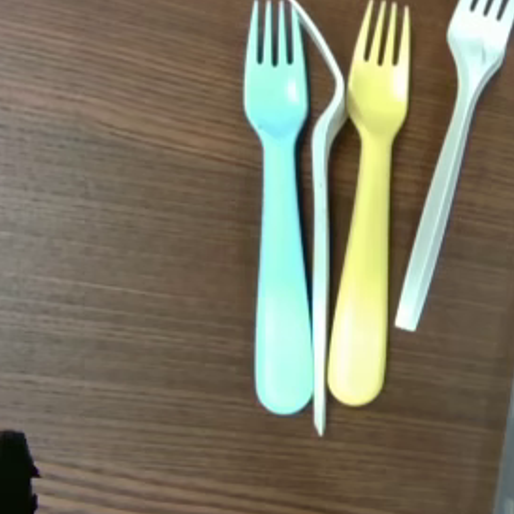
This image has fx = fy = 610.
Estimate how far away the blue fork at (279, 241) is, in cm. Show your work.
Actual span ≈ 15.2 cm
Endpoints: (275, 30), (283, 412)
Apparent span = √((283 − 275)² + (412 − 30)²) = 382 px
Distance = focal length × actual span ÷ apparent span = 610 × 15.2 ÷ 382 = 24.3 cm
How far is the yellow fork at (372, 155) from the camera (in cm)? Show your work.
Actual span ≈ 16.6 cm
Endpoints: (356, 405), (383, 2)
Apparent span = √((383 − 356)² + (405 − 2)²) = 404 px
Distance = focal length × actual span ÷ apparent span = 610 × 16.6 ÷ 404 = 25.1 cm
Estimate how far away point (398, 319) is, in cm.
24.3
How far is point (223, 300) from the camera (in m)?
0.234
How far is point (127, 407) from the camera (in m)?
0.224
